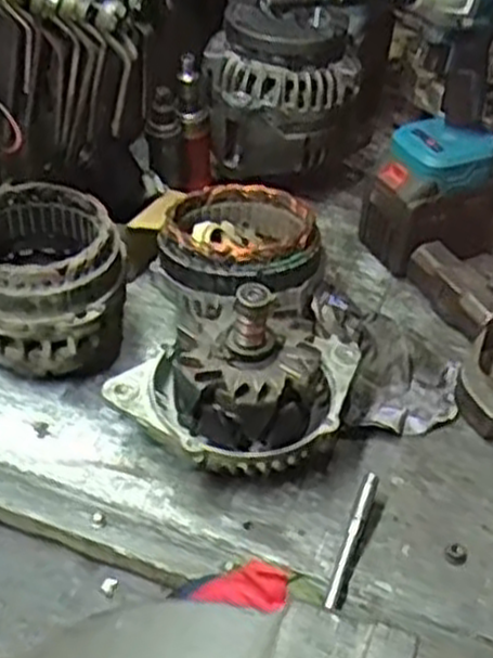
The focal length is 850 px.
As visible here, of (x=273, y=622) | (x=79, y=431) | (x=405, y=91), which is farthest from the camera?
(x=405, y=91)

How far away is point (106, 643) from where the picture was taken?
303mm

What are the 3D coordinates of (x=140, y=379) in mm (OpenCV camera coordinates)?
(-79, 38, 631)

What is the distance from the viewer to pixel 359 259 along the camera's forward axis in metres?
0.867

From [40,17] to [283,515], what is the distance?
16.42 inches

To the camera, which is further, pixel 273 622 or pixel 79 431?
pixel 79 431

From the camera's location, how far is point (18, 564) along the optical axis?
2.024 ft

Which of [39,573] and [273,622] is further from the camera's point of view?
[39,573]

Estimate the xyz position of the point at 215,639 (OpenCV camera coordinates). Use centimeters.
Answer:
(-1.1, 10.7, 29.1)

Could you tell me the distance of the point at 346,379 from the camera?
2.133 ft

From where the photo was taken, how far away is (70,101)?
716mm

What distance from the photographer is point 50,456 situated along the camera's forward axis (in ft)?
2.132

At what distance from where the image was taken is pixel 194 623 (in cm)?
29.8

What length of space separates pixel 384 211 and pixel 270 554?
0.368 m

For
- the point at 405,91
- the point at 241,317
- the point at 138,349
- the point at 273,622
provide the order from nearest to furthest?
the point at 273,622
the point at 241,317
the point at 138,349
the point at 405,91

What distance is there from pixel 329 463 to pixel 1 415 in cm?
26.2

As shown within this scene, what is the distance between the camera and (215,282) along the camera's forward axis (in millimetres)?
666

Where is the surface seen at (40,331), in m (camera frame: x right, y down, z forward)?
(-0.155, 0.002, 0.643)

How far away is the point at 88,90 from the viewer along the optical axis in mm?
696

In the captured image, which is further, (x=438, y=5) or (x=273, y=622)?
(x=438, y=5)

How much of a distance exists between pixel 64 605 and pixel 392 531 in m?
0.239

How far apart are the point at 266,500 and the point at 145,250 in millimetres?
276

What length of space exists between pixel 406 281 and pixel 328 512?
11.63 inches
